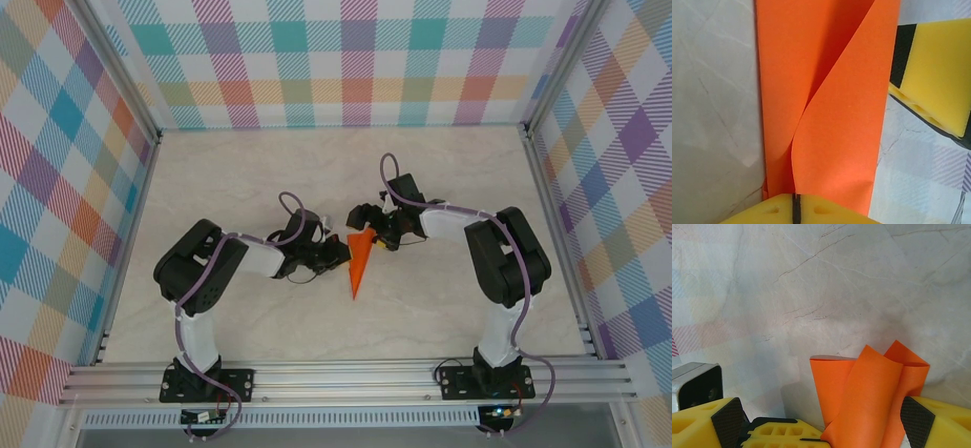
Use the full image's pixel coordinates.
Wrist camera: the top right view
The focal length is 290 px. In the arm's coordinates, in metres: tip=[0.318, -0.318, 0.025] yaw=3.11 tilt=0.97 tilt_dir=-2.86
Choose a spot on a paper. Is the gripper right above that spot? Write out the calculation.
Paper: at (840, 100)
Going straight down, the gripper lands at: (782, 205)
Gap right in the image ~ 0.018 m
Gap up in the image ~ 0.034 m
Image right, in the arm's axes = (cos(yaw), sin(yaw)) = (cos(3.11), sin(3.11)) = (-1.000, 0.032)
Image up, in the arm's axes = (-sin(yaw), cos(yaw)) = (-0.032, -1.000)
Move = gap right * image right + gap up * image up = 0.018 * (-1.000, 0.032) + 0.034 * (-0.032, -1.000) = (-0.019, -0.033) m
Goal = tip + move = (0.318, -0.318) + (-0.019, -0.033) = (0.299, -0.351) m
Distance to move = sqrt((-0.019)**2 + (-0.033)**2) = 0.038 m
Lined up (within 0.02 m)? 0.038 >= 0.02, so no
